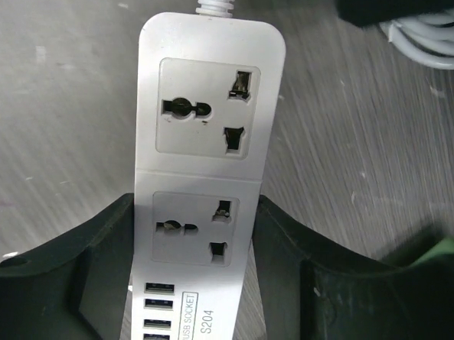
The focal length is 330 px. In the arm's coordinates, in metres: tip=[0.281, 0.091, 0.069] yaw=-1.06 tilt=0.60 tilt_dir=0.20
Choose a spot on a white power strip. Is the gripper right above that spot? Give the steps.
White power strip: at (211, 59)
Going straight down, the gripper lands at: (192, 200)
Error right in the picture: about 0.002 m
Error up in the picture: about 0.062 m
Picture right, in the arm's axes = (cos(yaw), sin(yaw)) = (cos(-1.06), sin(-1.06)) = (0.489, -0.872)
Picture up, in the arm's axes = (-sin(yaw), cos(yaw)) = (0.872, 0.489)
Move = error right * picture right + error up * picture up = 0.002 * (0.489, -0.872) + 0.062 * (0.872, 0.489) = (0.055, 0.029) m
New position = tip + move = (0.281, 0.091) + (0.055, 0.029) = (0.336, 0.120) m
Distance to move = sqrt(0.055^2 + 0.029^2) = 0.062 m
Lined up (within 0.02 m)? 0.062 >= 0.02, so no
